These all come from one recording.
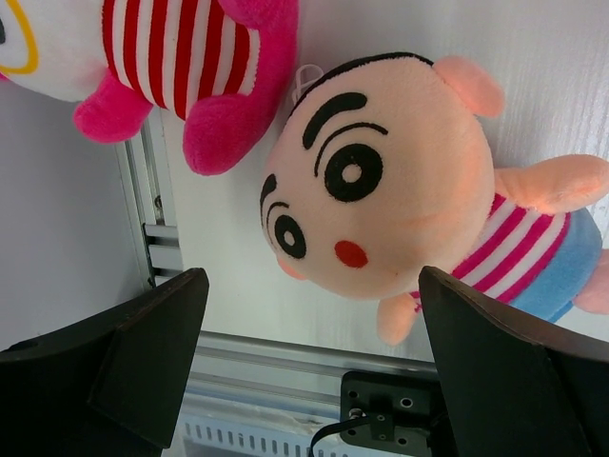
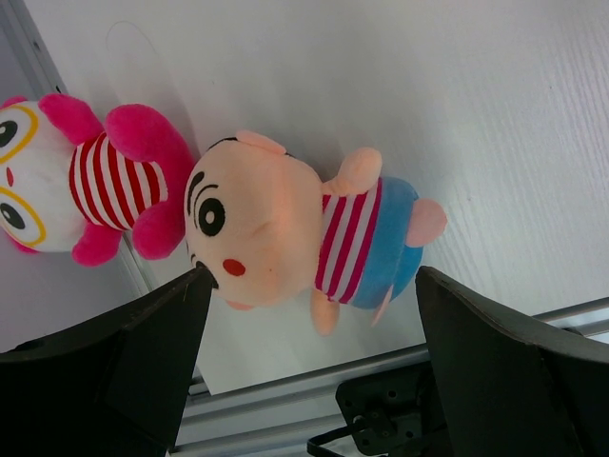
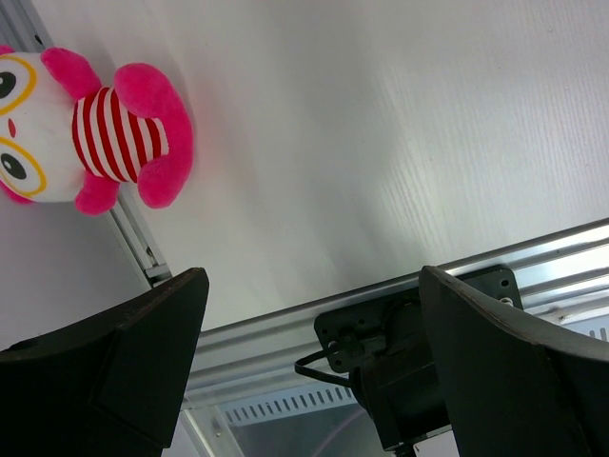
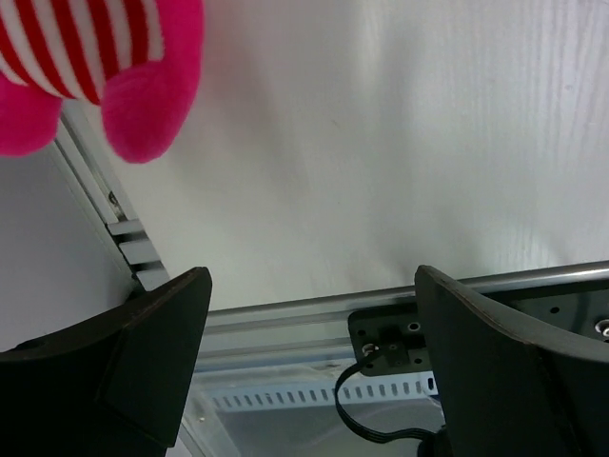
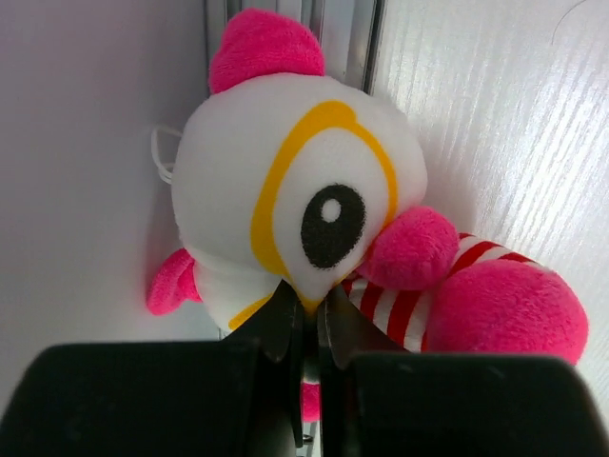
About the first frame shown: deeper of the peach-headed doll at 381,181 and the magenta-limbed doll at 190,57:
magenta-limbed doll
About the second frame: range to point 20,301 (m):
0.319
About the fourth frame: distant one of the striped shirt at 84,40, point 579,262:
point 579,262
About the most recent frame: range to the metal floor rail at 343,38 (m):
0.137
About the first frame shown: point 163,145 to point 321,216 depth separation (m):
0.120
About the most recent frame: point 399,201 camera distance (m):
0.112
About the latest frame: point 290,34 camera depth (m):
0.114
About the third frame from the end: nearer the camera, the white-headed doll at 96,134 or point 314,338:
white-headed doll at 96,134
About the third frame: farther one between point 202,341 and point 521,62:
point 202,341
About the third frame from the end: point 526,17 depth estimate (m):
0.283
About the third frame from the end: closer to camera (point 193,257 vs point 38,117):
point 38,117
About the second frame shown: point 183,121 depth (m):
0.312
